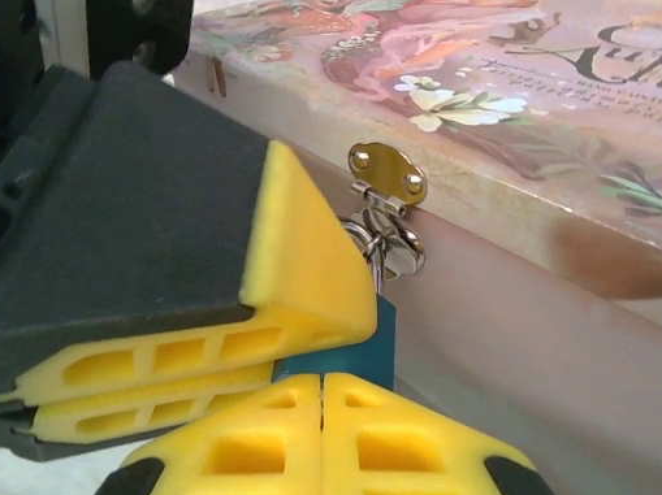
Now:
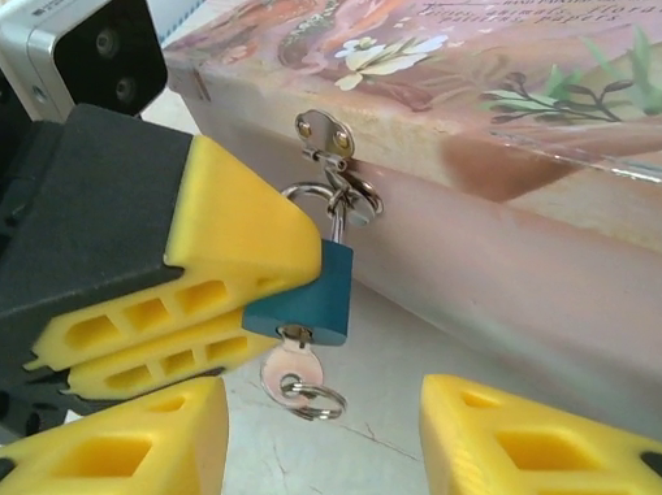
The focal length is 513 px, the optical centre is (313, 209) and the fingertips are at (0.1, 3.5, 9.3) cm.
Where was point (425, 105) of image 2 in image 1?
[536, 174]
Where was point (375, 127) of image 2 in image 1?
[466, 182]
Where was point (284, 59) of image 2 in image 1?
[331, 75]
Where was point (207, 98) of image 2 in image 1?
[221, 92]
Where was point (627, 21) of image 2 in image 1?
out of view
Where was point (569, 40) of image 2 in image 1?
out of view
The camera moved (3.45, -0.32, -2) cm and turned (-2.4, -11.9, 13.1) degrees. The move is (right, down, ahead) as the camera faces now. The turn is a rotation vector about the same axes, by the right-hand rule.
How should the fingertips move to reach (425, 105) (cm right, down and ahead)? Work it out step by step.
In image 1: (536, 174)
Lens distortion: small
With the camera's turn undone = (536, 174) rotated by (2.4, 11.9, -13.1) degrees = (659, 77)
Disparity in x = 659 - 425 = 234 px
Pixels from centre = 659 - 313 = 346 px
Depth = (focal length * move right - pixels from centre * move ahead) / disparity = (513 * 3.45 - 346 * (-2)) / 234 = (1769.85 - (-692)) / 234 = 2461.85 / 234 = 10.5 cm
Right of the camera = (x - centre x) * depth / focal length = (425 - 313) * 10.5 / 513 = 2.3 cm
Down from the camera = (y - centre y) * depth / focal length = (105 - 209) * 10.5 / 513 = -2.1 cm
From the fingertips = (right, down, depth) - fingertips = (2.3, -2.1, 10.5) - (0.1, 3.5, 9.3) = (2.2, -5.6, 1.2) cm
Would closing now pinch that exact spot? no
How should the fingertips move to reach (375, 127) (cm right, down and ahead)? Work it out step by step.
In image 1: (466, 182)
Lens distortion: small
With the camera's turn undone = (466, 182) rotated by (2.4, 11.9, -13.1) degrees = (578, 107)
Disparity in x = 578 - 375 = 203 px
Pixels from centre = 578 - 313 = 265 px
Depth = (focal length * move right - pixels from centre * move ahead) / disparity = (513 * 3.45 - 265 * (-2)) / 203 = (1769.85 - (-530)) / 203 = 2299.85 / 203 = 11.3 cm
Right of the camera = (x - centre x) * depth / focal length = (375 - 313) * 11.3 / 513 = 1.4 cm
Down from the camera = (y - centre y) * depth / focal length = (127 - 209) * 11.3 / 513 = -1.8 cm
From the fingertips = (right, down, depth) - fingertips = (1.4, -1.8, 11.3) - (0.1, 3.5, 9.3) = (1.3, -5.3, 2.0) cm
Would closing now pinch that exact spot? no
